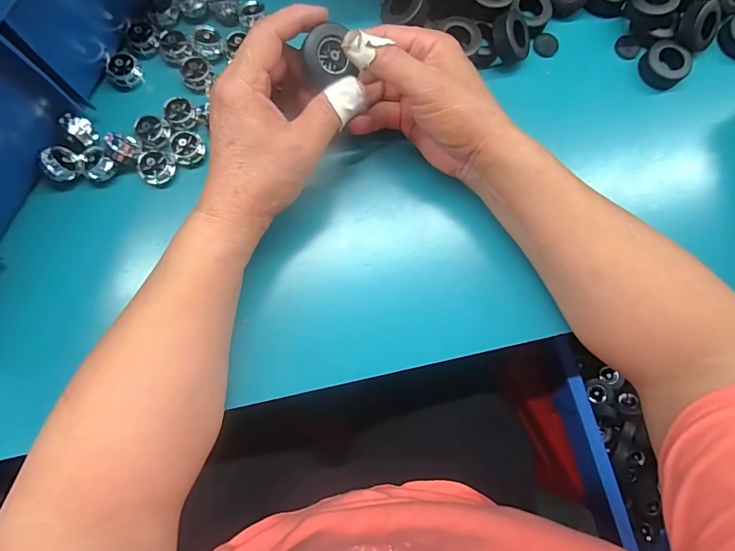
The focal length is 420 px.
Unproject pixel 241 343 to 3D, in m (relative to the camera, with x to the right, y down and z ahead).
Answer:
(-0.088, 0.047, 0.296)

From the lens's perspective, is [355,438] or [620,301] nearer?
[620,301]

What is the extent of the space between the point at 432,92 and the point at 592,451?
441 mm

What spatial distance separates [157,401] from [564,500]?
0.58m

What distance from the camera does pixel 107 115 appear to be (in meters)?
0.33

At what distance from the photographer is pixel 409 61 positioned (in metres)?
0.25

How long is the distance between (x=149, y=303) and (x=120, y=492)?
0.325 feet

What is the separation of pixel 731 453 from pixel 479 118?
22.5cm

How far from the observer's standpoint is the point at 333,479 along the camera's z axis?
458mm

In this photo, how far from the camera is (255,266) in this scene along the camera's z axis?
307mm

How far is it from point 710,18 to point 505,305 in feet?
1.00

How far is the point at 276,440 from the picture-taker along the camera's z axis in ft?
1.51

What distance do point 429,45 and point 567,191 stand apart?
132 millimetres

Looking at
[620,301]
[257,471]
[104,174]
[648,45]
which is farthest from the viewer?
[257,471]

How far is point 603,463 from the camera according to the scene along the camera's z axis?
0.47 metres

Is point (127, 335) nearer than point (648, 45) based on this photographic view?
Yes

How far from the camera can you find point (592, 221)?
0.26 m

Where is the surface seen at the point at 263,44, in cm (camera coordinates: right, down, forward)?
(-5.9, -13.2, 23.8)

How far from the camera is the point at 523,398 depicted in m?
0.58

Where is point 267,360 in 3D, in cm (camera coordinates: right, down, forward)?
(-7.0, 6.0, 29.9)

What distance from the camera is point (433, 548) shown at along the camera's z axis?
27.0cm

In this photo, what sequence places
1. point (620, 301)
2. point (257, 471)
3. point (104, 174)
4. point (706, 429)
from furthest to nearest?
point (257, 471), point (104, 174), point (620, 301), point (706, 429)

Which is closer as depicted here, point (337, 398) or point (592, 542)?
point (592, 542)
